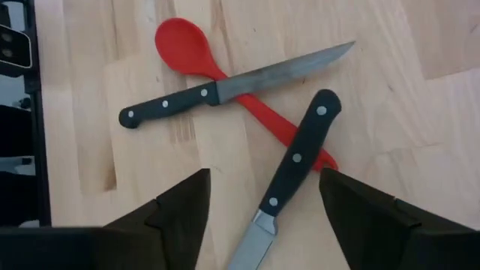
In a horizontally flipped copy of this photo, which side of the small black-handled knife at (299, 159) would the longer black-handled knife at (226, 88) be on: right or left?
Right.
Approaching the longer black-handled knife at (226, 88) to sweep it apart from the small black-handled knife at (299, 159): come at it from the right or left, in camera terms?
Right.
